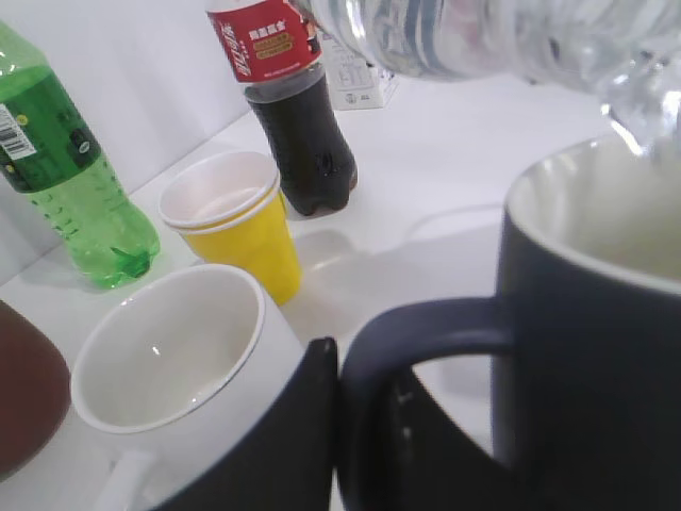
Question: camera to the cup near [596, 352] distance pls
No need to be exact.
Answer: Maybe 0.07 m.

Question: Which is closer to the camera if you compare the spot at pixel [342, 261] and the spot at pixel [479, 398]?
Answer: The spot at pixel [479, 398] is nearer the lens.

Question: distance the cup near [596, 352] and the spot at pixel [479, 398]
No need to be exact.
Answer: I'd say 0.18 m.

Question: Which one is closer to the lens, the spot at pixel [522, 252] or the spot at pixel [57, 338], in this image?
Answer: The spot at pixel [522, 252] sits closer.

